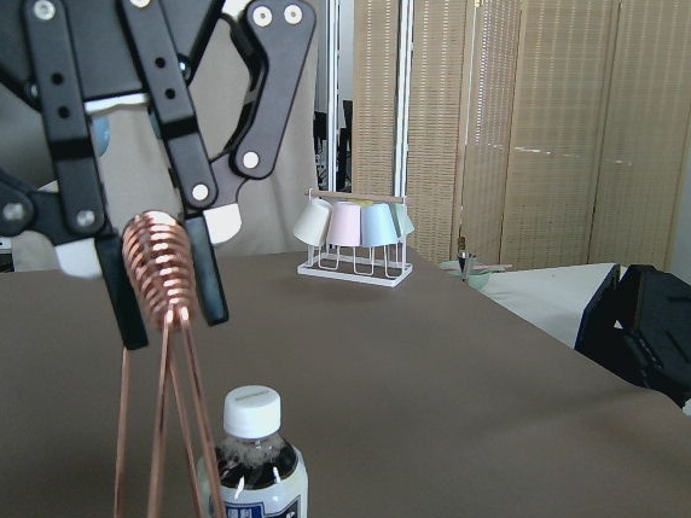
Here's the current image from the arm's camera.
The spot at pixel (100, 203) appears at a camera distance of 17 cm.
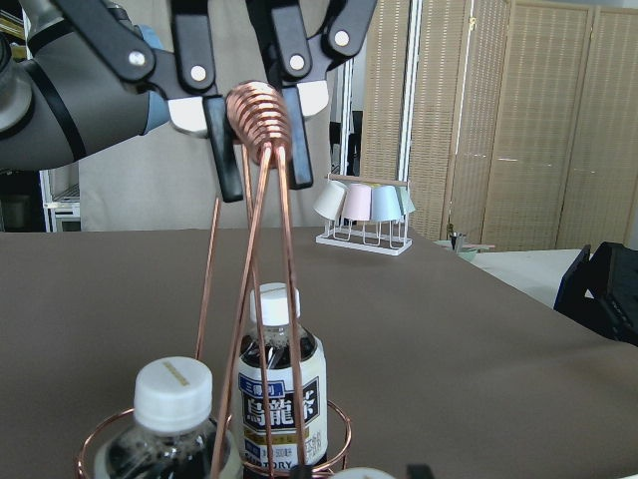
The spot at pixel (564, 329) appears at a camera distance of 74 cm.
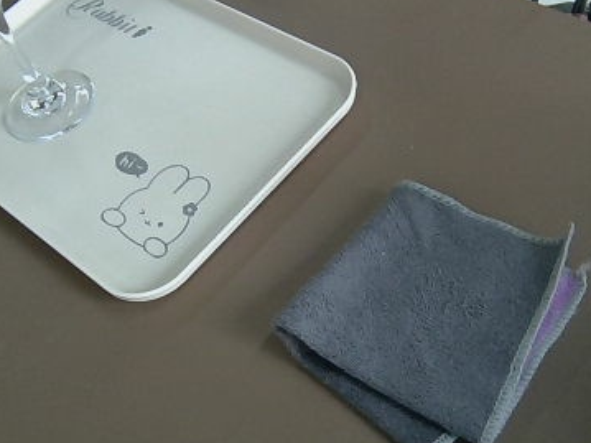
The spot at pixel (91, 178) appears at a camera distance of 52 cm.
